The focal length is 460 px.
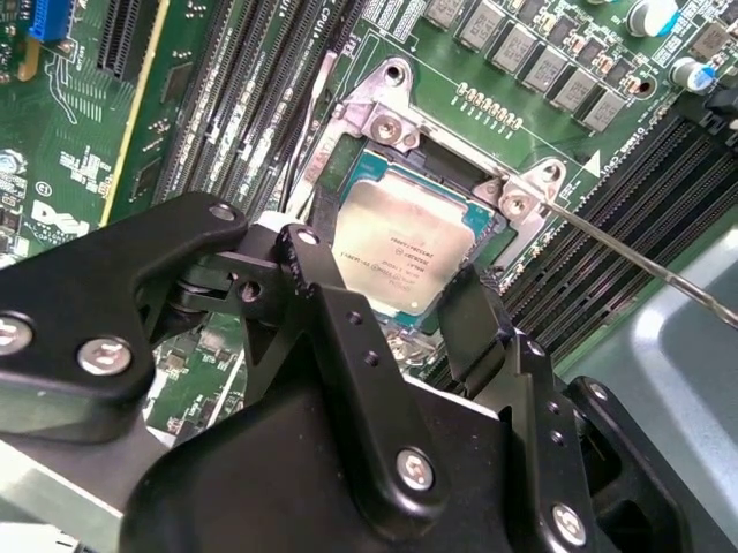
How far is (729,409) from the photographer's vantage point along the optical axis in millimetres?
129

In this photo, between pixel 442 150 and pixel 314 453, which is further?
pixel 442 150

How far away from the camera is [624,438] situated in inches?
3.91

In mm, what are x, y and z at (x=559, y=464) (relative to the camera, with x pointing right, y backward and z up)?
(34, -80, -34)

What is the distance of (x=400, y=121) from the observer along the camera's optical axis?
129 mm

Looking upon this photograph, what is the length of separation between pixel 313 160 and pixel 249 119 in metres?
0.022

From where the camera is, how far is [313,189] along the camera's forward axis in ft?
0.474

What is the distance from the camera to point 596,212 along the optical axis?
0.460 feet

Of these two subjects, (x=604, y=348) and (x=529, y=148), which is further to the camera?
(x=604, y=348)

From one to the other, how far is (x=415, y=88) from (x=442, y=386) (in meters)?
0.116

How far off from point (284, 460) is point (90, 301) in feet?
0.119

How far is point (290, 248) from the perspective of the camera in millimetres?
105

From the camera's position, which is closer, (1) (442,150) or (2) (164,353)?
(1) (442,150)

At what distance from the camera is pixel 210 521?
0.052m

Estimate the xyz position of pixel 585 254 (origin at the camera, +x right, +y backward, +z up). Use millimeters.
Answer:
(74, -154, 7)

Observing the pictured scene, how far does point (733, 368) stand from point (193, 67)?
0.177 m

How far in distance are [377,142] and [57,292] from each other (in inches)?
3.64

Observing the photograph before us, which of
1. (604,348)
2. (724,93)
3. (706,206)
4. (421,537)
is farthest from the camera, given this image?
(604,348)

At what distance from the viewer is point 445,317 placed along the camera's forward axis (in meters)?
0.152

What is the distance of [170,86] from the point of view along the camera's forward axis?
0.369 feet

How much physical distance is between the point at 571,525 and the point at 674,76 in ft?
0.389

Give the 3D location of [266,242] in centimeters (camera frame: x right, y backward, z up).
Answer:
(-2.5, -11.2, 0.8)

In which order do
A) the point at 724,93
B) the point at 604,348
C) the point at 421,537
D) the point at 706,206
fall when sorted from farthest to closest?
the point at 604,348
the point at 706,206
the point at 724,93
the point at 421,537
